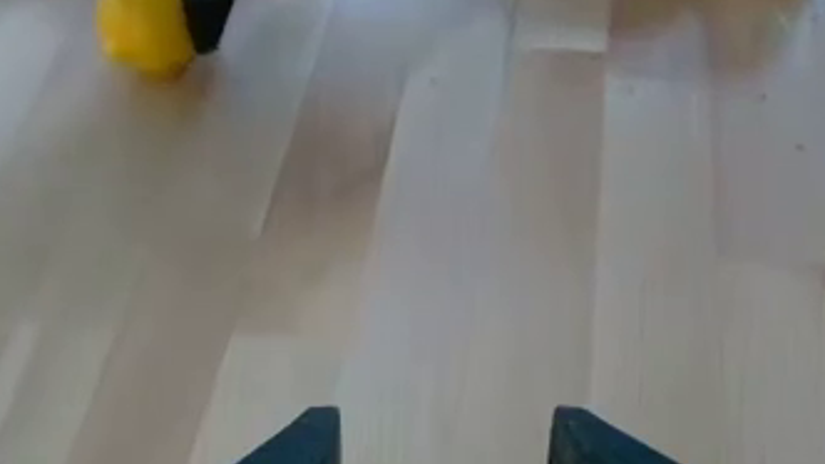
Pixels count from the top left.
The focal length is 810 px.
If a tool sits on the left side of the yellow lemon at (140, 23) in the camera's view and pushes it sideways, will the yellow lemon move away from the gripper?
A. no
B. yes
A
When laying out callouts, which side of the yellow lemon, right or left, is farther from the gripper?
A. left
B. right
A
